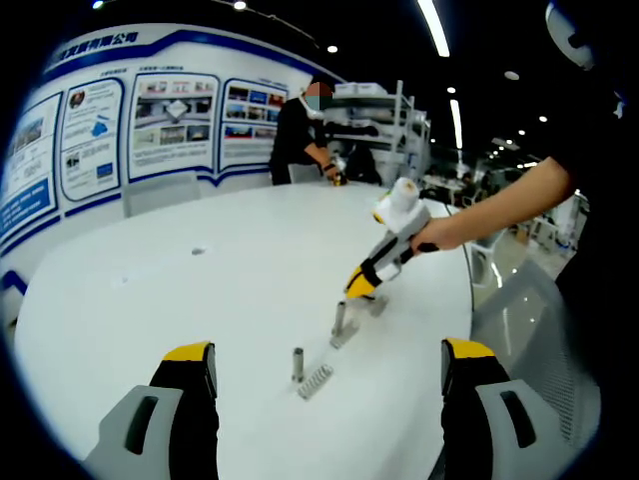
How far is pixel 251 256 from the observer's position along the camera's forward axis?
0.478 m

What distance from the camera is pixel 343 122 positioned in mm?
2462

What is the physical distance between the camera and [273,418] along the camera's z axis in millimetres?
166

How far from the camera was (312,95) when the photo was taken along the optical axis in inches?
47.41

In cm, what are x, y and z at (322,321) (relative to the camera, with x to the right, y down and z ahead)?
(-0.3, 11.9, 31.7)

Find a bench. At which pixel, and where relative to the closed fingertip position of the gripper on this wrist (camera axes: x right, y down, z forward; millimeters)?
[230, 255], offset (-228, -35, 353)

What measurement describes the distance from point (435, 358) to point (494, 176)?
17.034 feet

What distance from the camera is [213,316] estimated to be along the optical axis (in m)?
0.291

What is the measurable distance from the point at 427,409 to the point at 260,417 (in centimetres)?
19.6

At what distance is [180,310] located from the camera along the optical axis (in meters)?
0.284

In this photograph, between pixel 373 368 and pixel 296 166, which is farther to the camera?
pixel 296 166

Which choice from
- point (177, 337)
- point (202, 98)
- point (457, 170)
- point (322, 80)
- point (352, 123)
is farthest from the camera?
point (457, 170)

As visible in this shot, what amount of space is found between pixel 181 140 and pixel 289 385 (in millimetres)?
2216

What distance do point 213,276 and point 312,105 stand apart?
4.509 ft

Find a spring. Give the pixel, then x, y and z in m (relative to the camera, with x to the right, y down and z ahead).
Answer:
(316, 380), at (-0.010, 0.162, 0.217)

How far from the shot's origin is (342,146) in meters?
2.984

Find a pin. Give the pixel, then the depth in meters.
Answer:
[297, 363], 0.199 meters

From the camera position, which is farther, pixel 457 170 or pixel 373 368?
pixel 457 170

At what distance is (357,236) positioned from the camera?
0.650 m

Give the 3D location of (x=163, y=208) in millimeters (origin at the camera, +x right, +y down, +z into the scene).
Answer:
(-760, -173, 774)
